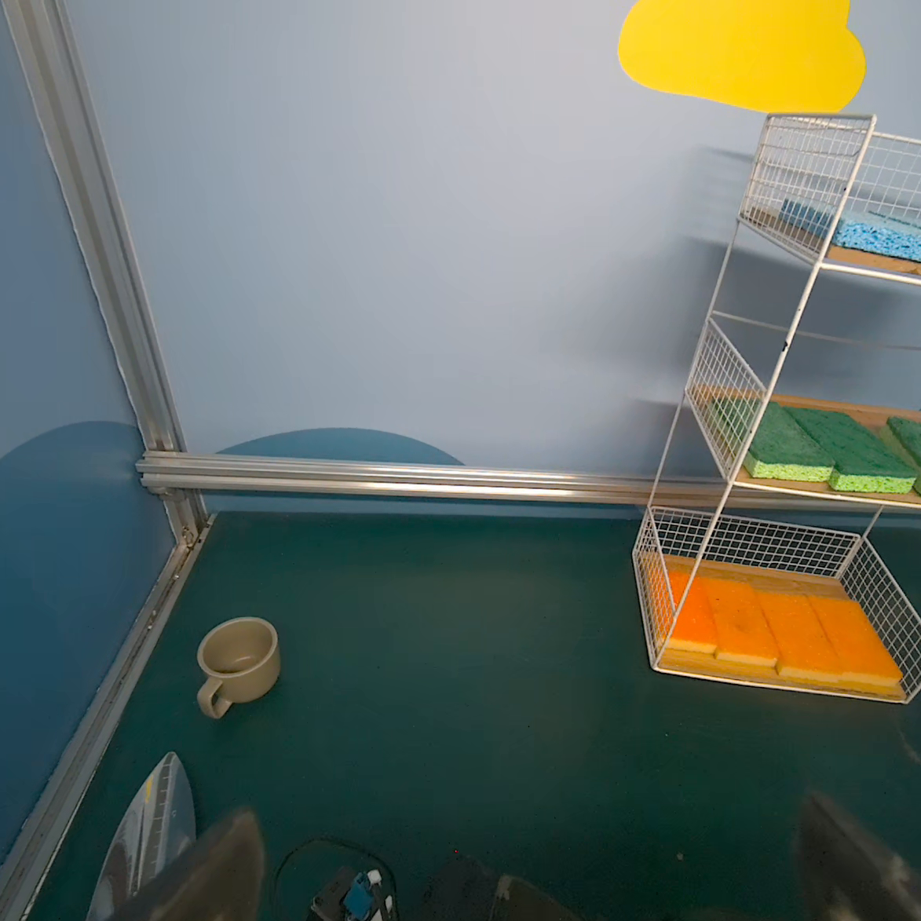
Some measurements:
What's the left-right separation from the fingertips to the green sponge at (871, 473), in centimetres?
right by 28.5

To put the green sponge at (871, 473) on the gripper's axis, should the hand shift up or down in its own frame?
down

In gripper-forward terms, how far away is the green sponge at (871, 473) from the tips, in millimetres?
332

